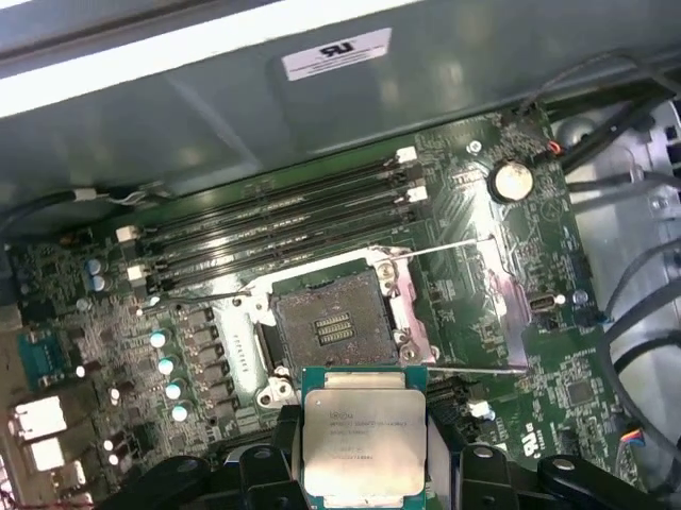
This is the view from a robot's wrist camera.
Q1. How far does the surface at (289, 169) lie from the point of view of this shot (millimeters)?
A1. About 229 millimeters.

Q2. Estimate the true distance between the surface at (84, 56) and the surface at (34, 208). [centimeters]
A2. About 12.4 centimeters.

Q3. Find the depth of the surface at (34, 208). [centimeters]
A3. About 17.4 centimeters.

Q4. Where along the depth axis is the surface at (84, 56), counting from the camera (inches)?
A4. About 3.1 inches.

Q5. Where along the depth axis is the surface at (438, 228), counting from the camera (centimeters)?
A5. About 23.0 centimeters.

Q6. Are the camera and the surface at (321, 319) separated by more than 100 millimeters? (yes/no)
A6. Yes.

